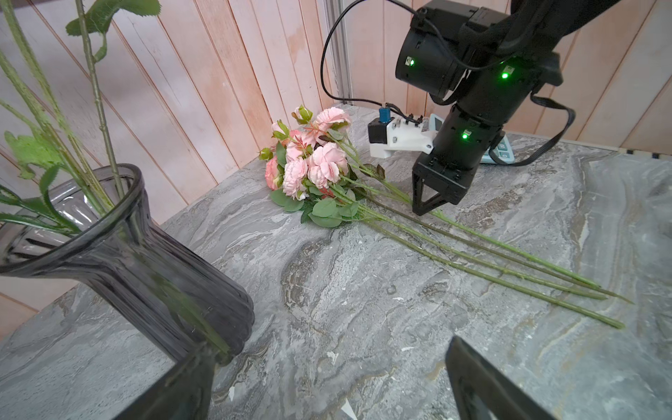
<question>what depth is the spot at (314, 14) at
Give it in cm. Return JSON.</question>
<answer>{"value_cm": 60.6}</answer>
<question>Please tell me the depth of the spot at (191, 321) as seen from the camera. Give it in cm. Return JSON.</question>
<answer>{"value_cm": 20.1}</answer>
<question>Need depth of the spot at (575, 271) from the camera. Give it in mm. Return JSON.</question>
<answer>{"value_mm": 278}</answer>
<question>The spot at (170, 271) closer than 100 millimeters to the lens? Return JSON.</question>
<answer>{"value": false}</answer>
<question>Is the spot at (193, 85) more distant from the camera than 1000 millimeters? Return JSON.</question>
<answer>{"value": false}</answer>
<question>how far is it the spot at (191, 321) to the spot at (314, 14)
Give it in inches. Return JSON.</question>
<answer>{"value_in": 27.6}</answer>
